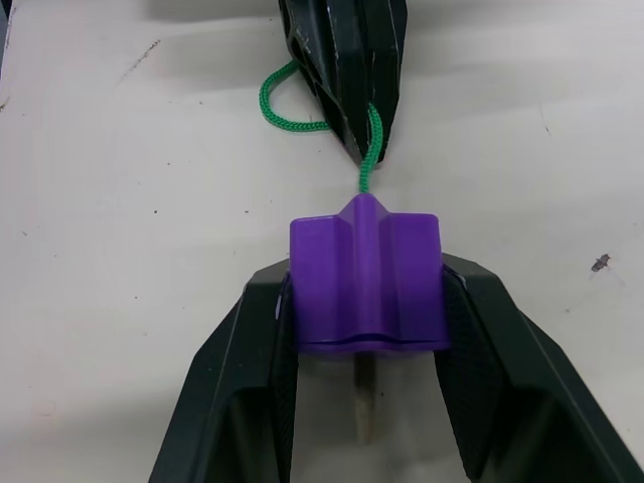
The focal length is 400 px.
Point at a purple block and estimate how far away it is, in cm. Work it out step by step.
Position in the image: (365, 262)
Endpoints: (360, 195), (373, 351)
Span in the image = sqrt((373 - 360)^2 + (351 - 195)^2) = 157 px
Real span ≈ 3.0 cm
Depth = focal length * real span / span in the image = 400 * 3.0 / 157 = 7.6 cm
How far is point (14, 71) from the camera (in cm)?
12.1
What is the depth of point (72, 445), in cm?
8.1
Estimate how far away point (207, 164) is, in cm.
11.1
